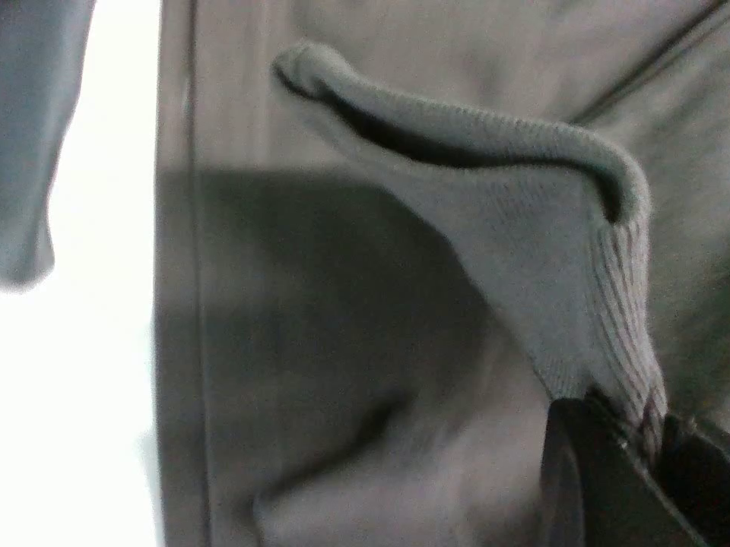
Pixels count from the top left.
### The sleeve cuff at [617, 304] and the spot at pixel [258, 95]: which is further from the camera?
Between the sleeve cuff at [617, 304] and the spot at pixel [258, 95], the more distant from the lens is the spot at pixel [258, 95].

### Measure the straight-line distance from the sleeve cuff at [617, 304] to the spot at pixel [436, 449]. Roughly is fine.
Measured in 3D, the distance from the sleeve cuff at [617, 304] to the spot at pixel [436, 449] is 12 centimetres.

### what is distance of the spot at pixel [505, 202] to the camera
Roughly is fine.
Along the camera's viewing axis, the spot at pixel [505, 202] is 12 centimetres out.

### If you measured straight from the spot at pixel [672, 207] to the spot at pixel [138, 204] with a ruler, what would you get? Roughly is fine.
Measured point to point, the spot at pixel [672, 207] and the spot at pixel [138, 204] are 17 centimetres apart.

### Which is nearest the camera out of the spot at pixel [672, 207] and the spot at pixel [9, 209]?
Checking the spot at pixel [672, 207] against the spot at pixel [9, 209], the one with less depth is the spot at pixel [9, 209].

